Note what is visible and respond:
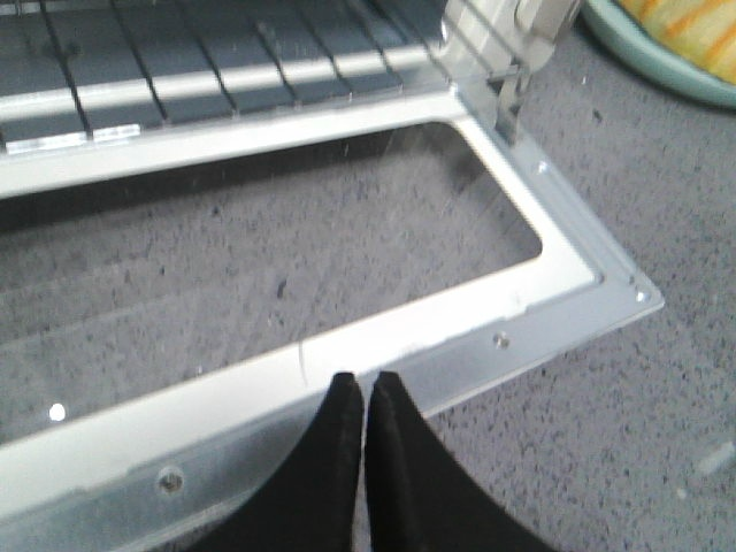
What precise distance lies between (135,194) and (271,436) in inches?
5.48

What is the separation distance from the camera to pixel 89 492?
0.506 ft

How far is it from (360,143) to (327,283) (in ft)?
0.319

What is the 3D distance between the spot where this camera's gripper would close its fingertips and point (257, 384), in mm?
75

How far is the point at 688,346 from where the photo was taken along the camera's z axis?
0.276 metres

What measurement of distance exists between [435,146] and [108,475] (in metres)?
0.214

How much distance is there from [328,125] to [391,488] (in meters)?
0.209

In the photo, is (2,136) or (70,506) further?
(2,136)

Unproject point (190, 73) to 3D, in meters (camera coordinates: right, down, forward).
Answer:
(-0.081, -0.081, 0.258)

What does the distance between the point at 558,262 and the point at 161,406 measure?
165 millimetres

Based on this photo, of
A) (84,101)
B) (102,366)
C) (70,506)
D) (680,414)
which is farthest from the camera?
(680,414)

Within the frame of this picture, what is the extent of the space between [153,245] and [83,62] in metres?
0.085

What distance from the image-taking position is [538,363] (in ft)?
0.684

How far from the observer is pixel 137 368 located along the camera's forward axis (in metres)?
0.210

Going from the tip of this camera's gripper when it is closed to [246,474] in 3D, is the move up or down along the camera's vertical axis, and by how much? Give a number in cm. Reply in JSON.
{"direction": "down", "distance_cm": 3.1}

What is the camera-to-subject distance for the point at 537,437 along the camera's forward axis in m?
0.229

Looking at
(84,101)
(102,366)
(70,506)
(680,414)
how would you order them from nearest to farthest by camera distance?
(70,506)
(102,366)
(84,101)
(680,414)

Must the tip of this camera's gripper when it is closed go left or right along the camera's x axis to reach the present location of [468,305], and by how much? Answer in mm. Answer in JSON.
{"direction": "right", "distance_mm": 39}

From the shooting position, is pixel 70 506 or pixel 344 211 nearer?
pixel 70 506

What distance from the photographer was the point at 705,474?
0.236 m

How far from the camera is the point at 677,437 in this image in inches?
9.61

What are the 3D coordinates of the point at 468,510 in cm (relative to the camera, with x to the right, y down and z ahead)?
(1.2, 3.1, 6.8)

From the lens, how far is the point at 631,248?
1.016 feet

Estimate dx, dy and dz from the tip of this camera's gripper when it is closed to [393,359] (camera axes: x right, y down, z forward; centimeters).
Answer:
(0.9, 0.4, 8.1)

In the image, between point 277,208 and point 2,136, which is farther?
point 277,208

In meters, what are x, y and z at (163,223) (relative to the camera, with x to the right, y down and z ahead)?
(-0.090, -0.013, 0.251)

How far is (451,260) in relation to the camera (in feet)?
0.896
